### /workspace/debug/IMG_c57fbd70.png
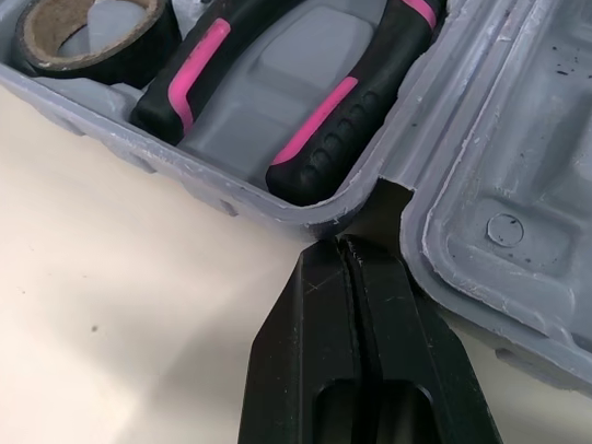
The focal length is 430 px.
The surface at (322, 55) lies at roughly 4.4 in from the camera.
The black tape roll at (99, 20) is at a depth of 4.7 in.
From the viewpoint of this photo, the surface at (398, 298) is 2.8 in away.
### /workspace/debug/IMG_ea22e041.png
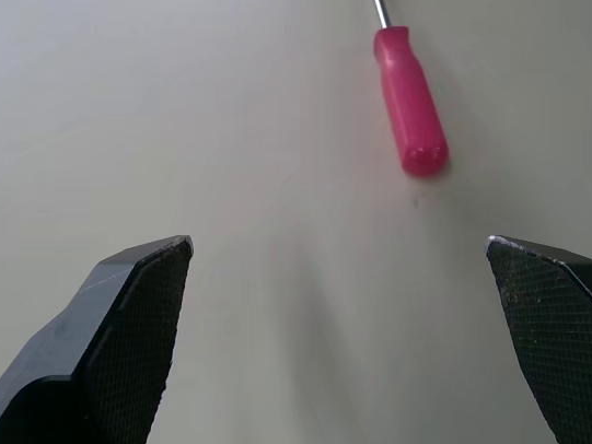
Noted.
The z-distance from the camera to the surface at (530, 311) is 3.3 in.
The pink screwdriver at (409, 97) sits 7.5 in from the camera.
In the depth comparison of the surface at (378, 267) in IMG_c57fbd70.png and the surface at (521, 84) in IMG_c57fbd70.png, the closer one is the surface at (378, 267) in IMG_c57fbd70.png.
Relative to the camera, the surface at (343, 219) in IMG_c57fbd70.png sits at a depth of 3.3 in.
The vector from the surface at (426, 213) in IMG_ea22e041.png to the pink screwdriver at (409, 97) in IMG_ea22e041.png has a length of 2.1 in.
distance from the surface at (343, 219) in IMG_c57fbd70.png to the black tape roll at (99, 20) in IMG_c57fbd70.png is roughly 3.7 in
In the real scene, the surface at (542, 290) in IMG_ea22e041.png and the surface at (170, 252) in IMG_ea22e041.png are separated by 2.8 in, point to point.
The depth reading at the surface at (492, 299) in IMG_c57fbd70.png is 2.8 in.
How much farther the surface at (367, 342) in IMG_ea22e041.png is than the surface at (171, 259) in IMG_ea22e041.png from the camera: 2.8 in.
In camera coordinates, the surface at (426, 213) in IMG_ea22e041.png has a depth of 7.1 in.
